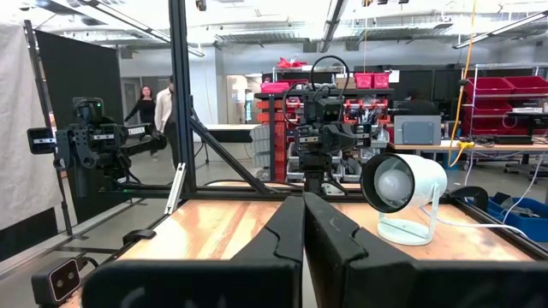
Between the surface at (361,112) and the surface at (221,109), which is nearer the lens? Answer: surface at (361,112)
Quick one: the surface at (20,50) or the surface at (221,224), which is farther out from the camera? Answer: surface at (20,50)
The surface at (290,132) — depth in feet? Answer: 8.4
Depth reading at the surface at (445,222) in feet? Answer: 1.9
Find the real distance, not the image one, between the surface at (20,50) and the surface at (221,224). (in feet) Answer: 7.5
